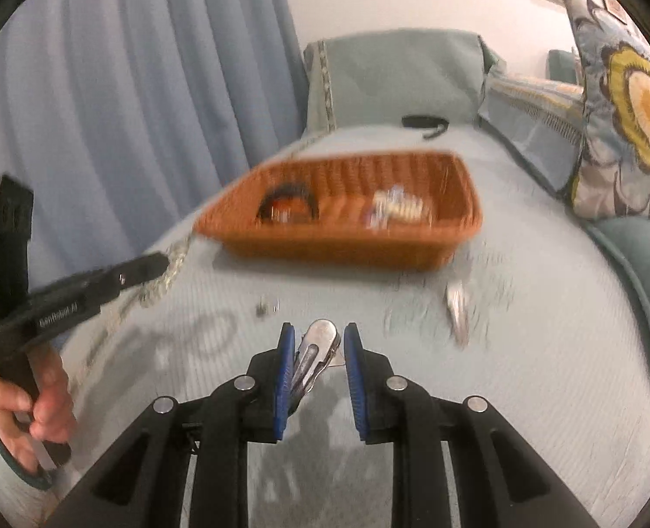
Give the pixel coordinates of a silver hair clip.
column 315, row 353
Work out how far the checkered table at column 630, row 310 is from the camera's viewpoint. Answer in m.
not visible
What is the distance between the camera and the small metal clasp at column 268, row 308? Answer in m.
about 0.239 metres
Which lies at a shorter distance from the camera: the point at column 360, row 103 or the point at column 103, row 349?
the point at column 103, row 349
